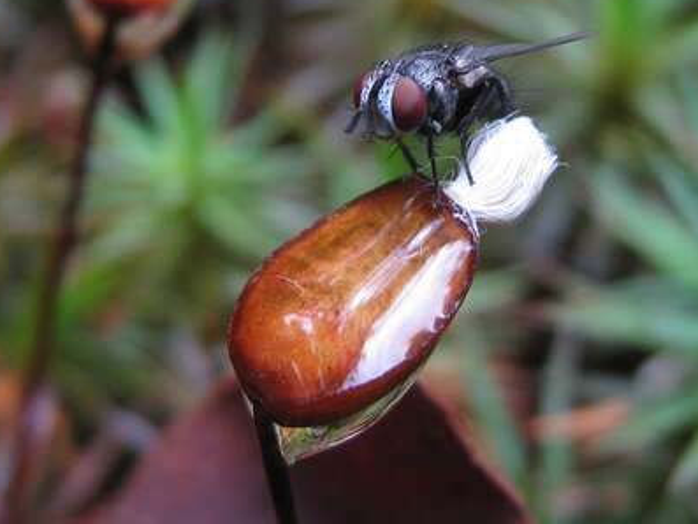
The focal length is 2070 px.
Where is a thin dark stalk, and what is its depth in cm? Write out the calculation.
Position in the image: (69, 220)
Edges: (30, 393), (111, 20)
Apparent size = sqrt((111 - 30)^2 + (393 - 20)^2) = 382 px
Physical size ≈ 1.0 cm
Depth = focal length * physical size / apparent size = 2070 * 1.0 / 382 = 5.4 cm
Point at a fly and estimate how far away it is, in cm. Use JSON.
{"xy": [438, 94], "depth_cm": 4.2}
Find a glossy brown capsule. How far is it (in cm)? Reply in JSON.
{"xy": [352, 305], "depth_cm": 3.8}
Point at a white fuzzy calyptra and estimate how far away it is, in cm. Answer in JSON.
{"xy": [503, 171], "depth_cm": 4.1}
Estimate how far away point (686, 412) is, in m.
0.059
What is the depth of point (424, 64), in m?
0.042
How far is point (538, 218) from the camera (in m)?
0.069
